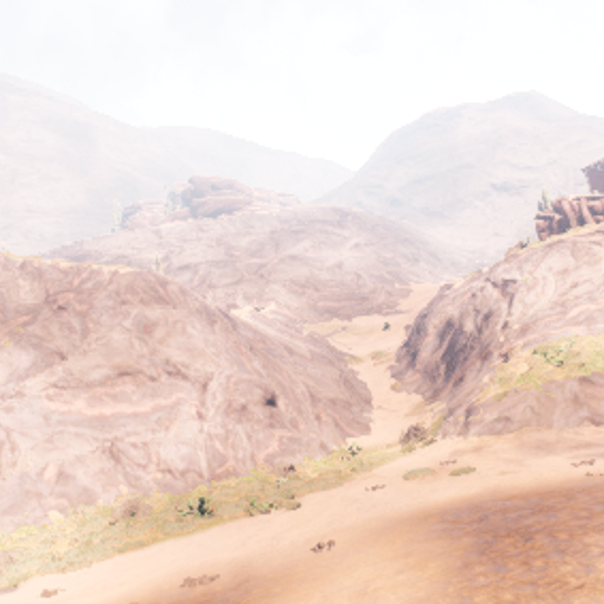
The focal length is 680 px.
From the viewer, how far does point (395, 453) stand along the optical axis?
86.3 feet

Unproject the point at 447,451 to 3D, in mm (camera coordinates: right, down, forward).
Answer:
(4863, 4759, 23941)

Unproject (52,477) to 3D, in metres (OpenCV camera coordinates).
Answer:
(-8.15, 5.49, 23.85)

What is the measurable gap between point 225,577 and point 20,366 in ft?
51.1

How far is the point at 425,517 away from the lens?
16036 millimetres

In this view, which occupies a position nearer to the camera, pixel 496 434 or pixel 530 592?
pixel 530 592

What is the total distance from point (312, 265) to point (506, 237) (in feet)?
80.0

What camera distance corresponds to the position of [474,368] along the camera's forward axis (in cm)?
3080

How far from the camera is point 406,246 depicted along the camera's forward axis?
69.0 m

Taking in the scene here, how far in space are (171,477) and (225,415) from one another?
362 centimetres

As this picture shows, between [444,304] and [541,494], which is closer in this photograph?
[541,494]

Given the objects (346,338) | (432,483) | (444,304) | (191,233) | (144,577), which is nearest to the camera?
(144,577)

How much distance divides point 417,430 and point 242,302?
33834 mm

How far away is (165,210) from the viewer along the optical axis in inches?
2941

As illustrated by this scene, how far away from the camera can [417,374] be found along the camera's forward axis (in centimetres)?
3717

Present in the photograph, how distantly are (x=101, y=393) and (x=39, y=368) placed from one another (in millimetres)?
2534

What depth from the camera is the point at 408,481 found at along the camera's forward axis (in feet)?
67.6

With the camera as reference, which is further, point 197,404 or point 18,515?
point 197,404

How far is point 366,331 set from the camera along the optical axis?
170 feet

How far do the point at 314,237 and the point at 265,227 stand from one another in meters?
4.99

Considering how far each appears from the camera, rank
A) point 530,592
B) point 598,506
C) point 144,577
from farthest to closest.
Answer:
1. point 144,577
2. point 598,506
3. point 530,592

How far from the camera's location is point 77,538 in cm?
2020

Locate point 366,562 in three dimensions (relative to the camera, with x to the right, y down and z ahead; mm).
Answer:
(1185, 4594, 13487)
